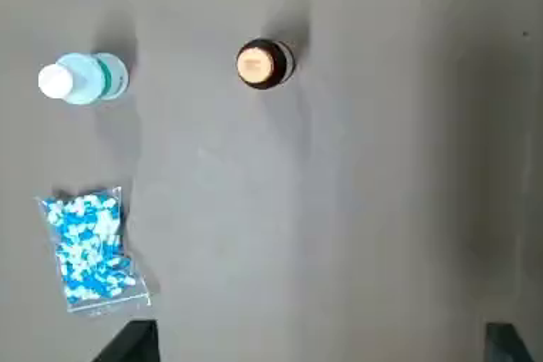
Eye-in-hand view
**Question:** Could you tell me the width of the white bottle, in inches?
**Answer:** I'd estimate 1.8 in.

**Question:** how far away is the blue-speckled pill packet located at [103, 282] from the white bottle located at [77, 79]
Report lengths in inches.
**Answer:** Around 9.3 in, point to point.

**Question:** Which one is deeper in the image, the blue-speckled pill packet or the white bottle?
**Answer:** The farther one is the blue-speckled pill packet.

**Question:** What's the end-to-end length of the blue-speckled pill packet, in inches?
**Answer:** Probably 5.2 in.

